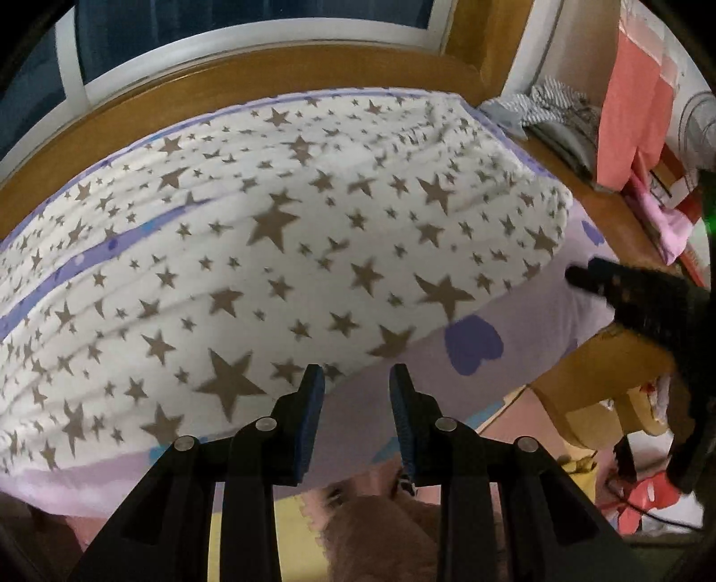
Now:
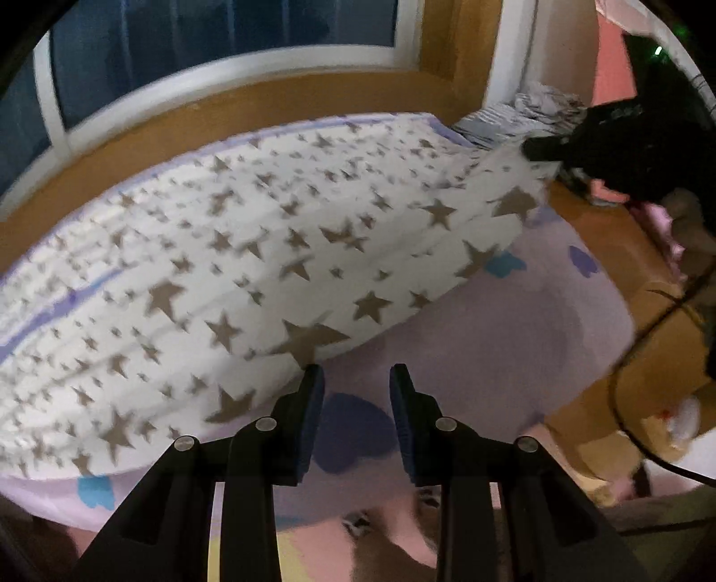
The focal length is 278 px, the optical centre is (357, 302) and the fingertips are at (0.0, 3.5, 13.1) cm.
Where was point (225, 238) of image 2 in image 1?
[327, 180]
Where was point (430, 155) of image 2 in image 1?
[471, 132]
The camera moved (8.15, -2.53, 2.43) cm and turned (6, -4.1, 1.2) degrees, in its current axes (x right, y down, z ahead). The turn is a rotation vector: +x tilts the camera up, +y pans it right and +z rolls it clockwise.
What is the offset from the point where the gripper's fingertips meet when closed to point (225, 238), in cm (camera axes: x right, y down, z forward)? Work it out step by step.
Match in image 1: (327, 180)
Lens distortion: too large to triangulate
Estimated depth ≈ 17.4 cm
Right of the camera ≈ -9.2 cm
Down from the camera ≈ -4.4 cm
From the fingertips = (right, down, depth) − fingertips = (-9.2, -4.4, 17.4) − (0.0, 3.5, 13.1) = (-9.2, -7.9, 4.3) cm
Between the fingers? no
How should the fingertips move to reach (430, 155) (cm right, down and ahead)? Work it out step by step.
Match in image 1: (471, 132)
Lens distortion: too large to triangulate
Estimated depth ≈ 26.8 cm
Right of the camera ≈ 8.0 cm
Down from the camera ≈ -16.2 cm
From the fingertips = (right, down, depth) − fingertips = (8.0, -16.2, 26.8) − (0.0, 3.5, 13.1) = (8.0, -19.7, 13.7) cm
Between the fingers? no
